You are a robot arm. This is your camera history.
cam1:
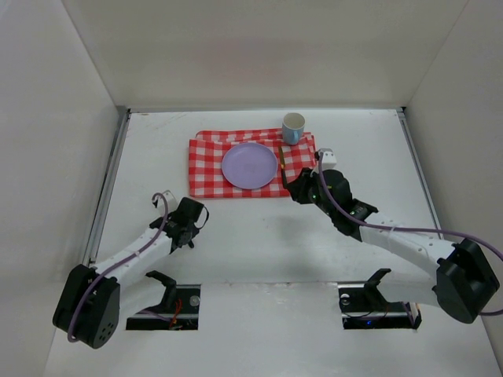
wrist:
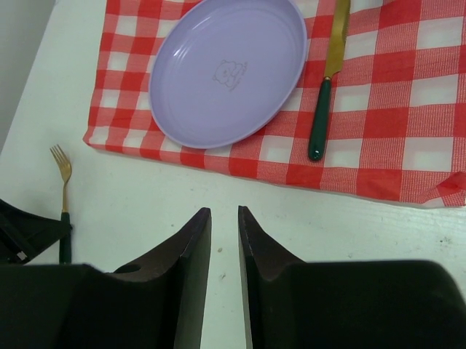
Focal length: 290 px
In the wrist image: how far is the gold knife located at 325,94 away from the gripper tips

approx. 0.181 meters

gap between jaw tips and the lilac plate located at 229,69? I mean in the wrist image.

approx. 0.236 meters

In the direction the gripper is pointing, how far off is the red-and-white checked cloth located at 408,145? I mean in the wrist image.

approx. 0.083 meters

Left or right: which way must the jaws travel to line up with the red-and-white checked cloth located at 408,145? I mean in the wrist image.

right

